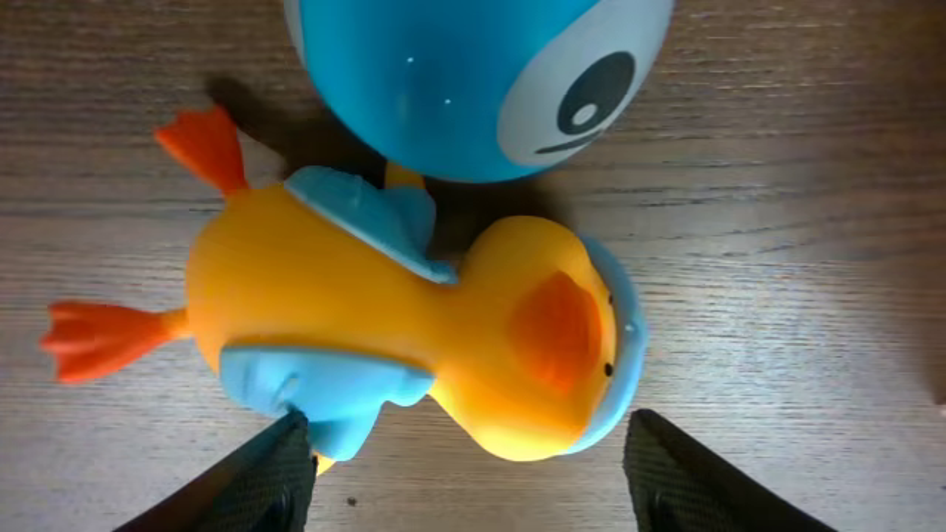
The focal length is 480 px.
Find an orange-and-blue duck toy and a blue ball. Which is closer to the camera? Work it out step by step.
Orange-and-blue duck toy: pixel (340, 325), depth ≈ 8.9 cm
Blue ball: pixel (478, 86), depth ≈ 6.1 cm
Depths: 6.1 < 8.9
Closer: blue ball
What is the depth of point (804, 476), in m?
0.18
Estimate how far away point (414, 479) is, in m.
0.18
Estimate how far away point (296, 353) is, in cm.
8.7
